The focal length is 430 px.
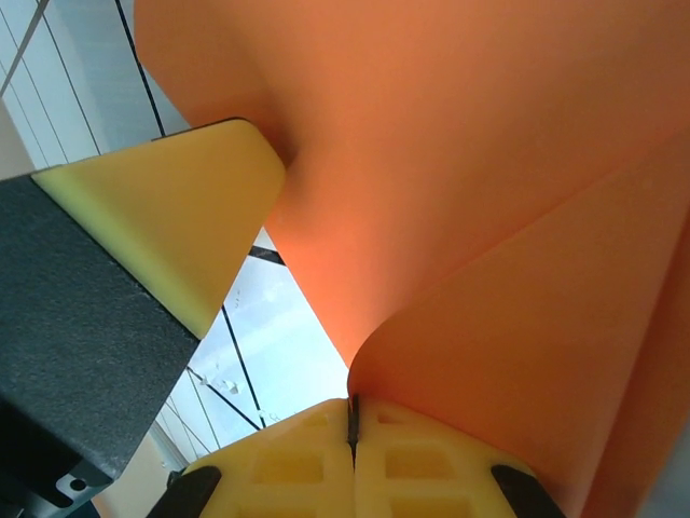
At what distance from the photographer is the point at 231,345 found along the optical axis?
0.601ft

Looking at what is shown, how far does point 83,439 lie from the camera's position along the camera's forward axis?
0.074 m

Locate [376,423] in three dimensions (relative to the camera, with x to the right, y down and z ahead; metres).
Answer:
(0.006, 0.029, 0.077)

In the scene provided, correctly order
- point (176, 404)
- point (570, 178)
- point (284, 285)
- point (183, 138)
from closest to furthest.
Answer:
point (570, 178)
point (183, 138)
point (284, 285)
point (176, 404)

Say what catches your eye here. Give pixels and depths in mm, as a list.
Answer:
- sheet [485, 194]: 62 mm

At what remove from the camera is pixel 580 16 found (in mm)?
45

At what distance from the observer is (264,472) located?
0.065 m

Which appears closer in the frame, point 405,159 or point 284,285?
point 405,159

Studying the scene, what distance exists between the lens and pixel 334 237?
9.4cm

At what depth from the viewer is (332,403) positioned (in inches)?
3.37

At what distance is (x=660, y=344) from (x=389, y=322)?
0.140 feet

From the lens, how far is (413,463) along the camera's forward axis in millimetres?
71

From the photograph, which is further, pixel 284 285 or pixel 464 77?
pixel 284 285

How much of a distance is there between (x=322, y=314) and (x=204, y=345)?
12.6cm

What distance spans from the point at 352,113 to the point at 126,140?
140 millimetres

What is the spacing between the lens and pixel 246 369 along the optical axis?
0.181 m

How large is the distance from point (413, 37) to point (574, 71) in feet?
0.077

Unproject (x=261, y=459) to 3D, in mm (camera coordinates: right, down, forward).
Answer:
(-13, 31, 67)
